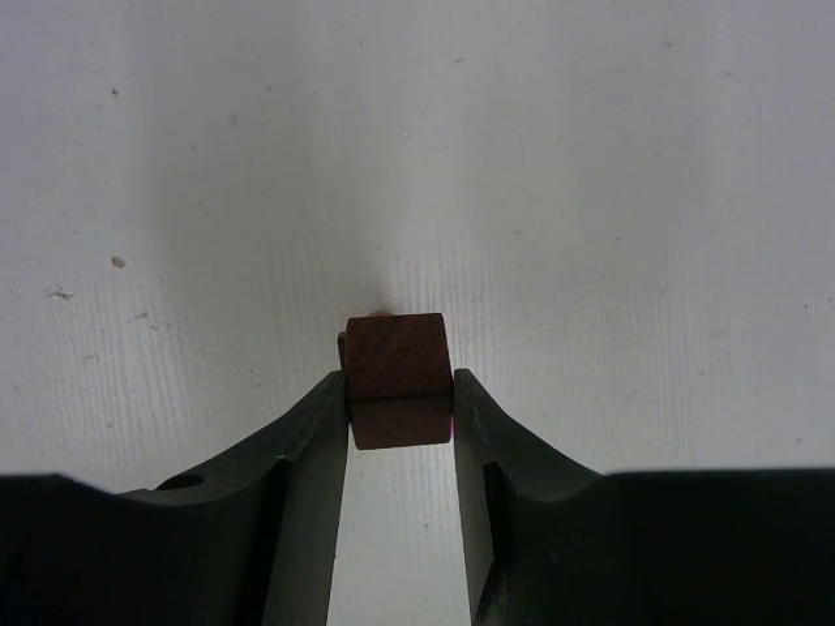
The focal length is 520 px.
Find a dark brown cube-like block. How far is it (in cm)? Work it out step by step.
Position in the image: (398, 371)
Edge pixels: (393, 316), (405, 444)
Size in the image = √((405 - 393)² + (444 - 316)²) = 129 px
Actual size ≈ 3.9 cm
Distance from the camera = focal length × actual size / size in the image = 520 × 3.9 / 129 = 15.7 cm
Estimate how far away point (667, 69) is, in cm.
24.1
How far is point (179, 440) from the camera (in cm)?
22.9
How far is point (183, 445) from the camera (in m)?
0.230
